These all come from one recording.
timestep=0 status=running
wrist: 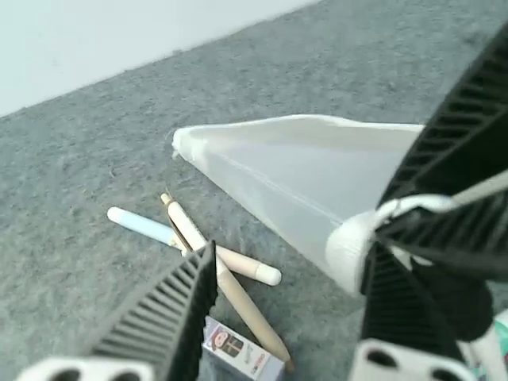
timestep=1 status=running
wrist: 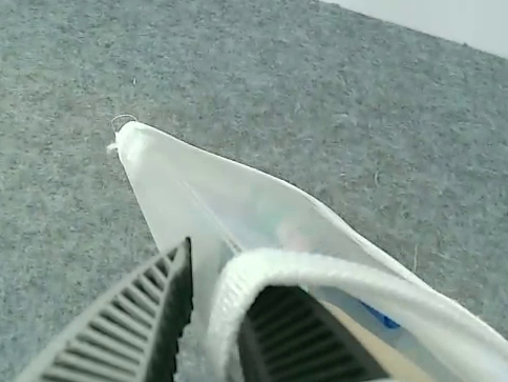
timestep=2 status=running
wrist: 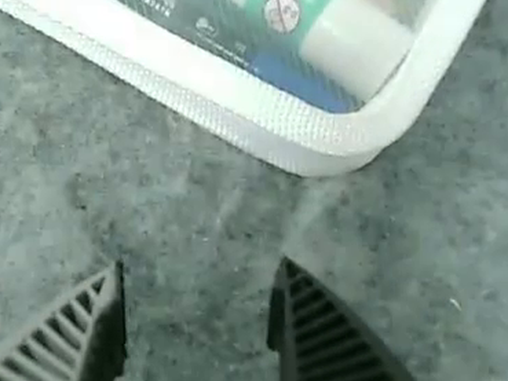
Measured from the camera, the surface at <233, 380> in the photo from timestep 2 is 14.6 cm away.
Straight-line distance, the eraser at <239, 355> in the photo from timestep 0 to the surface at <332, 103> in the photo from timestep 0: 20.6 cm.
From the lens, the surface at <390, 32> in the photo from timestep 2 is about 15.7 cm away.
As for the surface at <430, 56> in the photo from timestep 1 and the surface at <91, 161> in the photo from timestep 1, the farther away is the surface at <430, 56> in the photo from timestep 1.
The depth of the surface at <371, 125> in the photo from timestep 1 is 34.2 cm.
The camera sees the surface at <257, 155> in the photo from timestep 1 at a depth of 31.5 cm.
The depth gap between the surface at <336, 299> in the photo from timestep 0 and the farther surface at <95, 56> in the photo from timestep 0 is 17.8 cm.
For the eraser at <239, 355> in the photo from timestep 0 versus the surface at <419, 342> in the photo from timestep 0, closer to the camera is the surface at <419, 342> in the photo from timestep 0.
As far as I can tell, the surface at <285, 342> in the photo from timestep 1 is 9.5 cm from the camera.
